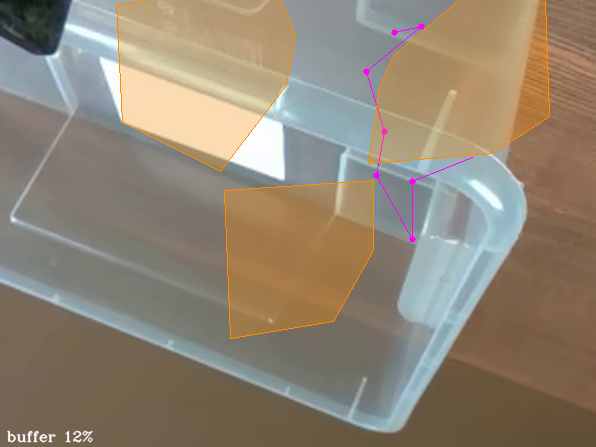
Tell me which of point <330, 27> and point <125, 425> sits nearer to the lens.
point <330, 27>
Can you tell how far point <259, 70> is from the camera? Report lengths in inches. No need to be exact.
7
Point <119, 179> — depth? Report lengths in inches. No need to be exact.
19
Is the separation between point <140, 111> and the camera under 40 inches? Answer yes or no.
yes
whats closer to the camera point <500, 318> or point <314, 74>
point <314, 74>
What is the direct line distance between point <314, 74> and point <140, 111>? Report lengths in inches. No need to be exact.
12
